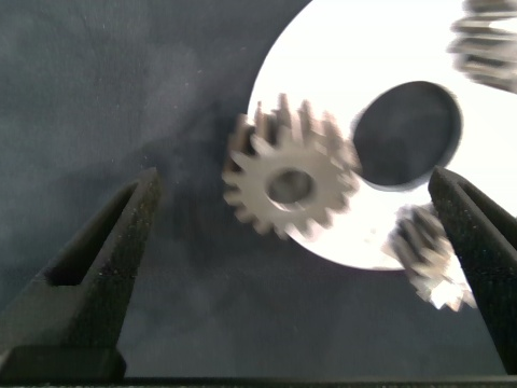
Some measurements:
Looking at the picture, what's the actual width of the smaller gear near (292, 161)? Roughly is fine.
About 40 mm.
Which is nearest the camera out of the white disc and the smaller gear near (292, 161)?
Looks like the smaller gear.
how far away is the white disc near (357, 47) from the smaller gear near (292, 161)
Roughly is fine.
It comes to 63 mm.
